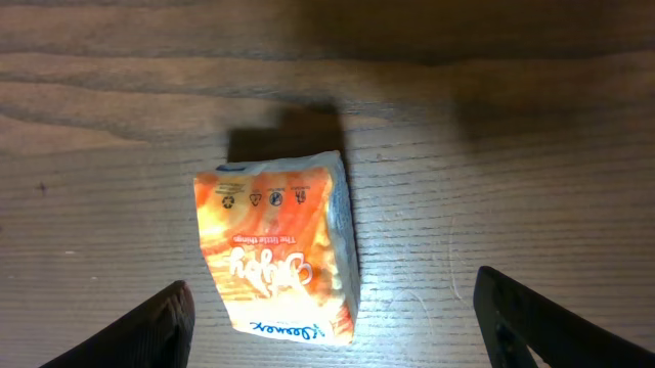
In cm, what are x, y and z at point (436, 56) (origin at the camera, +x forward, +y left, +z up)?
(11.9, -4.0, 4.5)

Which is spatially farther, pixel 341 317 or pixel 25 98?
pixel 25 98

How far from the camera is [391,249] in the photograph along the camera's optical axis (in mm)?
146

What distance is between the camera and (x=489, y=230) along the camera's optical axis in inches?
5.42

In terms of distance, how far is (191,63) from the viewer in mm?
130

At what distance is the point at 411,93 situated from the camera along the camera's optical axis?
0.407ft

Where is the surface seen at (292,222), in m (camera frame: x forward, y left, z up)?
(0.110, 0.011, -0.013)

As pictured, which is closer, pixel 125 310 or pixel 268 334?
pixel 268 334

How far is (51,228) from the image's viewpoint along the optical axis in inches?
6.49

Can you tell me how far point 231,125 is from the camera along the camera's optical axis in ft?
0.447

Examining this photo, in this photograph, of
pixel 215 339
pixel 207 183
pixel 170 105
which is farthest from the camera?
pixel 215 339

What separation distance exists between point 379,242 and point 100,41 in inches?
5.56

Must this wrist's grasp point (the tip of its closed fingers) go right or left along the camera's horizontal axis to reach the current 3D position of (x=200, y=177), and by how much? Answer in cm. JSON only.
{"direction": "left", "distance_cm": 4.4}

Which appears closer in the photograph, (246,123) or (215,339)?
(246,123)

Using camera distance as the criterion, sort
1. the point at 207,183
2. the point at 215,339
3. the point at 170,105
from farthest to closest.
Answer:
the point at 215,339 > the point at 170,105 > the point at 207,183

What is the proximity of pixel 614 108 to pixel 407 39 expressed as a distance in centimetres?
7.8

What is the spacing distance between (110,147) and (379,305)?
0.142 meters

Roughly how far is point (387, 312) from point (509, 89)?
0.357ft

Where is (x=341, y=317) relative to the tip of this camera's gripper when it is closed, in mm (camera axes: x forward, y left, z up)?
(28, -6, -15)

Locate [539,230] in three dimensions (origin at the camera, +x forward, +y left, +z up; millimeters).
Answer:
(135, -88, -20)

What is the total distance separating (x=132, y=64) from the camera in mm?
133

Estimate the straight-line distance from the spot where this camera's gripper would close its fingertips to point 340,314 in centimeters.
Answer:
3.2

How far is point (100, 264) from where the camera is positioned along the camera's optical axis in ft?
0.553

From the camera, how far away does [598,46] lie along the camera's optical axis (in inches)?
4.41

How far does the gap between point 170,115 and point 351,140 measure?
0.250 feet

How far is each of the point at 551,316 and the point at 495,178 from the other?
0.074m

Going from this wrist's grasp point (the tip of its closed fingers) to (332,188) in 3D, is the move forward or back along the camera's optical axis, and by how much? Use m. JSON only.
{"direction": "forward", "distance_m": 0.018}
